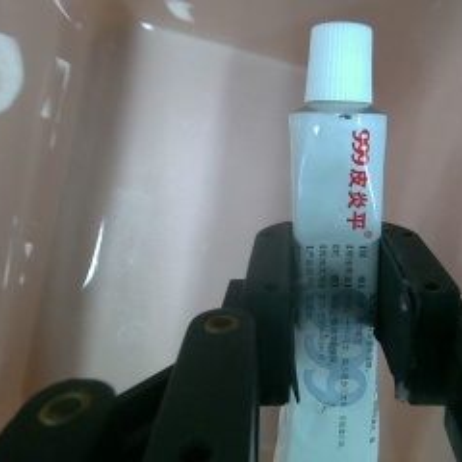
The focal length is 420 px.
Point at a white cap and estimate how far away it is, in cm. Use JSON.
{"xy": [337, 81], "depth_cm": 9.4}
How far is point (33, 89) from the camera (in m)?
0.19
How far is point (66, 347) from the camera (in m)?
0.20
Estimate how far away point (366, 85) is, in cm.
9.6
